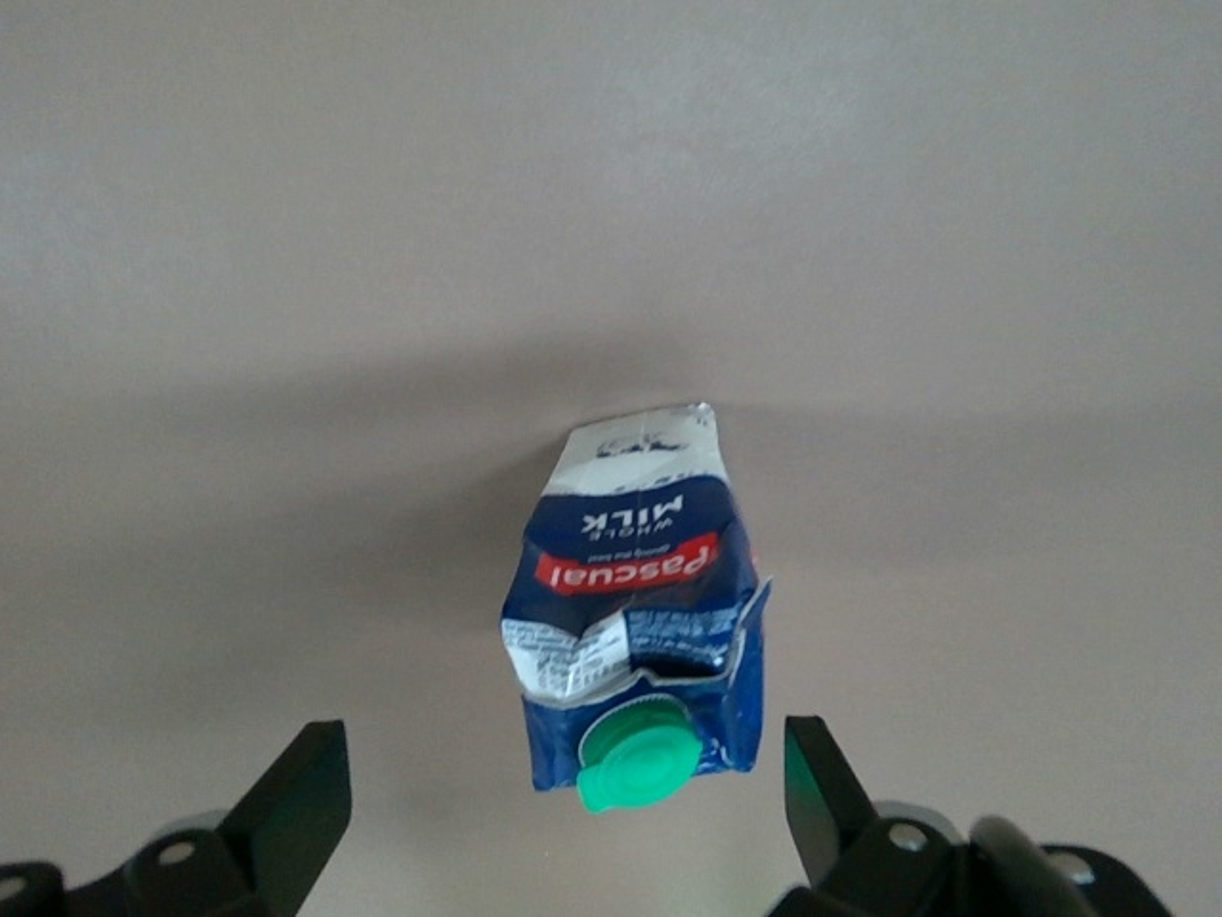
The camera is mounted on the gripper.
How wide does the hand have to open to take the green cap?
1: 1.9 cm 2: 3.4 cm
2

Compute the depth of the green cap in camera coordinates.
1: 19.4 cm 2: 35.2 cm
1

